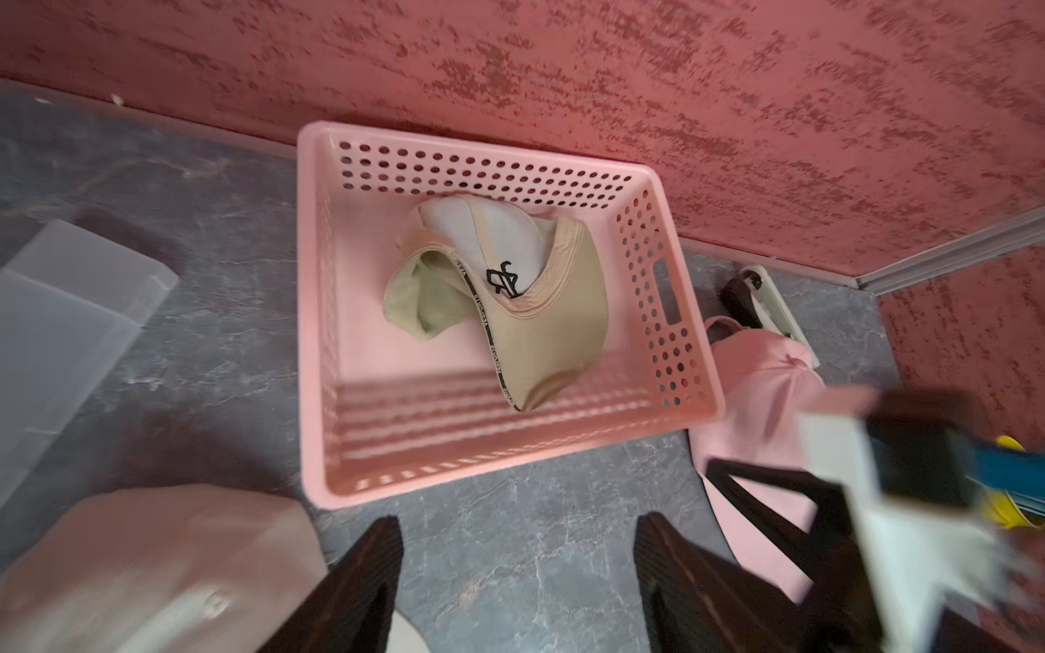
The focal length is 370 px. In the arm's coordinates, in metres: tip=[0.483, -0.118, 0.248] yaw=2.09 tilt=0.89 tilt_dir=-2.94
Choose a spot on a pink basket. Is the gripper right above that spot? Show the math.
Pink basket: pixel (408, 416)
Where the gripper would land: (414, 492)
Offset right in the picture ≈ -0.011 m
Offset up in the picture ≈ 0.057 m
Picture right, in the arm's axes = (cos(yaw), sin(yaw)) = (cos(2.09), sin(2.09)) = (-0.496, 0.868)
Picture up, in the arm's axes = (-sin(yaw), cos(yaw)) = (-0.868, -0.496)
Move = offset right * picture right + offset up * picture up = -0.011 * (-0.496, 0.868) + 0.057 * (-0.868, -0.496) = (-0.044, -0.038) m
Goal = tip + move = (0.483, -0.118) + (-0.044, -0.038) = (0.439, -0.156) m
Distance to move = sqrt((-0.044)^2 + (-0.038)^2) = 0.058 m
Lined up (within 0.02 m)? 0.058 >= 0.02, so no
